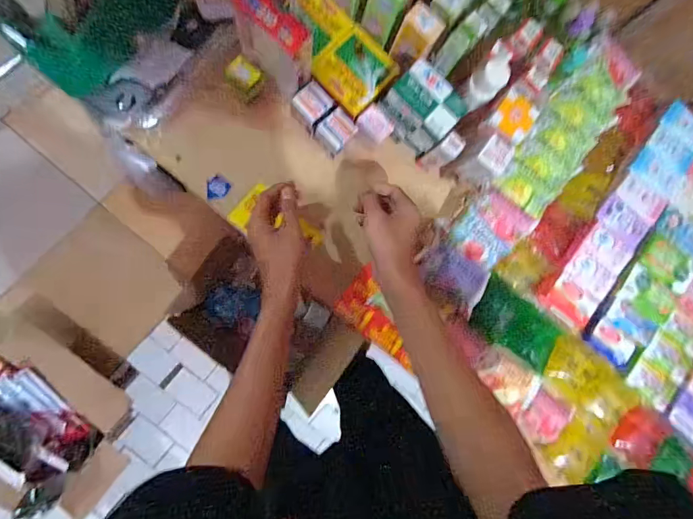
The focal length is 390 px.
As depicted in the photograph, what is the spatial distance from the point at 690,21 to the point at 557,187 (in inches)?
14.37

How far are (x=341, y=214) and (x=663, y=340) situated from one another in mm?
539

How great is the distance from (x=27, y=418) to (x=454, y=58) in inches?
48.82

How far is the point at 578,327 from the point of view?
0.57 meters

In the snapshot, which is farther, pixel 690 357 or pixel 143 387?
pixel 143 387

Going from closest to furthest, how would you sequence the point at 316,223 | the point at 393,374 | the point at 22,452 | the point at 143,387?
the point at 393,374 → the point at 316,223 → the point at 22,452 → the point at 143,387

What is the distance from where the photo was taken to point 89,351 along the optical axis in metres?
1.20

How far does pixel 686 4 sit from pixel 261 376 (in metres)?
0.83

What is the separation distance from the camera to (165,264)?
1.30m

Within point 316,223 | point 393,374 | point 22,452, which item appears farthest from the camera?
point 22,452

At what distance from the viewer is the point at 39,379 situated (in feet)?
3.44

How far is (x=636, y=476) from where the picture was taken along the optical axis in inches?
12.51

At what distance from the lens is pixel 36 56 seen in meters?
0.45

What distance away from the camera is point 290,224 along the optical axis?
1.559 ft

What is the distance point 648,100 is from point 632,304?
332 millimetres

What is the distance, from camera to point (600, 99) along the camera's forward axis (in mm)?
567

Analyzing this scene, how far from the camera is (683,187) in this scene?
59.6cm

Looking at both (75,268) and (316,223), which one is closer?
(316,223)

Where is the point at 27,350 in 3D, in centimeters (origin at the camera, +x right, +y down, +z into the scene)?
(-87.7, 25.0, 110.4)

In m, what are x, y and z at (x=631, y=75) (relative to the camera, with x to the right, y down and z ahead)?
(0.441, -0.285, 0.573)

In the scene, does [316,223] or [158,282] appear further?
[158,282]

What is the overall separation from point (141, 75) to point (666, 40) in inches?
32.60

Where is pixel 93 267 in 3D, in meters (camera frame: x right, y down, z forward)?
(-0.823, 0.023, 1.289)
